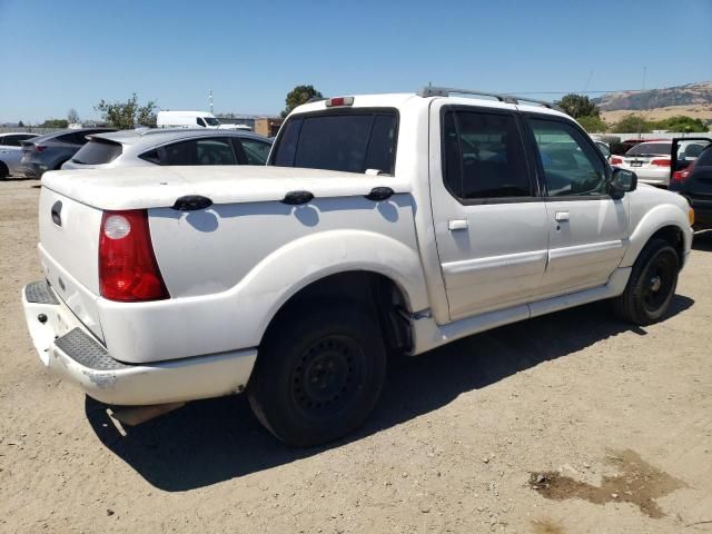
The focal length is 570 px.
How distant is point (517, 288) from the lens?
3826 millimetres

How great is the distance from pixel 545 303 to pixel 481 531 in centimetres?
202

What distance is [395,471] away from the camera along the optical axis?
2939mm

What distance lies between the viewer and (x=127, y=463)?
9.77ft

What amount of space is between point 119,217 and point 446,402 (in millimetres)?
2321

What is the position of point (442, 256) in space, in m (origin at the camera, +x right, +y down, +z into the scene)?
(0.50, -0.06, 3.31)

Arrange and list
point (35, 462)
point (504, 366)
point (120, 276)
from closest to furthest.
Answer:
point (120, 276) → point (35, 462) → point (504, 366)

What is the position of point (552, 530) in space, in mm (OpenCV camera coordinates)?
(875, 1173, 2529)

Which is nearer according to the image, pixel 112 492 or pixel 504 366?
pixel 112 492

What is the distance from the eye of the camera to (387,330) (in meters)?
3.46

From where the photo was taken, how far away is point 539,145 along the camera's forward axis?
13.0ft

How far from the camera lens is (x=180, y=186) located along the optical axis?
2.54m

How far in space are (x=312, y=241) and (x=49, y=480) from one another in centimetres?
176

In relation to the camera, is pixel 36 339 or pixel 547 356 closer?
pixel 36 339

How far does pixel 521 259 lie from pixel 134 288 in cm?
243

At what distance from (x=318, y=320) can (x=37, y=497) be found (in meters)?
1.56

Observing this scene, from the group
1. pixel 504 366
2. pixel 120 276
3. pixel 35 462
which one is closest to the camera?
pixel 120 276

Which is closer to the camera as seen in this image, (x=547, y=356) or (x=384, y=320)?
(x=384, y=320)

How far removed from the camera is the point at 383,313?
3.43 meters

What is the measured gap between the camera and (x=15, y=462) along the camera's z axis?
294 cm

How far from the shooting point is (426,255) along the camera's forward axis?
3238mm

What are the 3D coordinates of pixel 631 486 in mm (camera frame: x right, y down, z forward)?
(1378, 1100, 2840)

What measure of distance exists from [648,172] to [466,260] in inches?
430
